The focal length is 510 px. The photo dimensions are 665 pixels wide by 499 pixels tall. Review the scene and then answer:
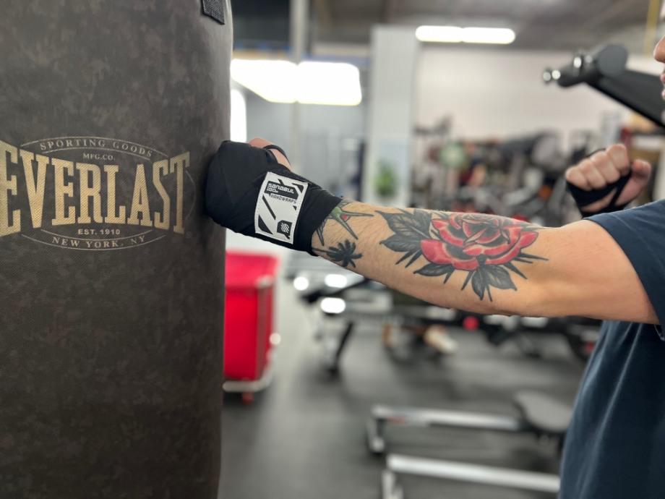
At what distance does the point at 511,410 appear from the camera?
304 cm

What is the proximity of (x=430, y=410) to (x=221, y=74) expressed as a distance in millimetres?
2621

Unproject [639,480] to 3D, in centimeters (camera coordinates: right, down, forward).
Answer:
(45, 34, 75)

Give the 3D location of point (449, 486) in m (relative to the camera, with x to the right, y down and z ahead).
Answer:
(0.52, 1.05, 2.28)

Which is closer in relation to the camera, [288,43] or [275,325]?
[275,325]

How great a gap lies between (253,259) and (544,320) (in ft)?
6.22

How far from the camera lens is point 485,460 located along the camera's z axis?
253 cm

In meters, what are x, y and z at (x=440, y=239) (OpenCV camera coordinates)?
(0.14, -0.01, 0.64)

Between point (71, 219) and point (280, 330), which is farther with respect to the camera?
point (280, 330)

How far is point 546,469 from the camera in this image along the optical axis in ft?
8.16

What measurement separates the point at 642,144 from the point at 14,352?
813cm

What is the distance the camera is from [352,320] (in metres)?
3.34

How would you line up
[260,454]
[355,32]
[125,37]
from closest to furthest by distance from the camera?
[125,37]
[260,454]
[355,32]

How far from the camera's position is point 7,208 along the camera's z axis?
23.4 inches

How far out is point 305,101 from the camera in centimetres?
839

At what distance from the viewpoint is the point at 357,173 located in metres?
7.50

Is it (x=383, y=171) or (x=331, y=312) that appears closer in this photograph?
(x=331, y=312)

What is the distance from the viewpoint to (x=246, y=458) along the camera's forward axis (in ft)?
7.80

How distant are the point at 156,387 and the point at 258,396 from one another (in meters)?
2.42

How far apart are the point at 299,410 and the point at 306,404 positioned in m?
0.09

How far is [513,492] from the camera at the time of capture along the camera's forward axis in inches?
88.9

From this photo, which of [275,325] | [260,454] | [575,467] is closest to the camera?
[575,467]

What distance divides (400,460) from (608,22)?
843 centimetres
